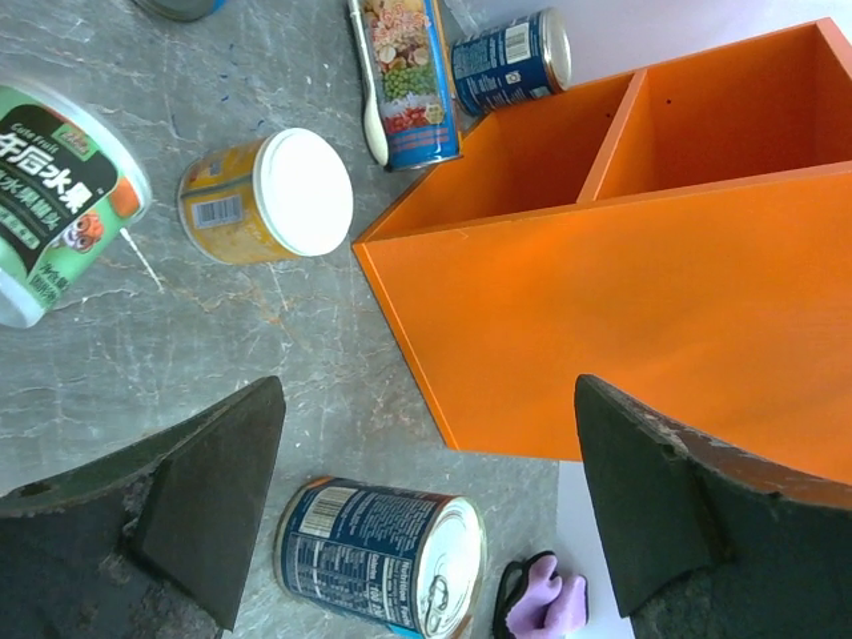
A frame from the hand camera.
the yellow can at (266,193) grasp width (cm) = 6.1
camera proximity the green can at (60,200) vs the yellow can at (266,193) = green can
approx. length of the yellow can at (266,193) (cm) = 9.5
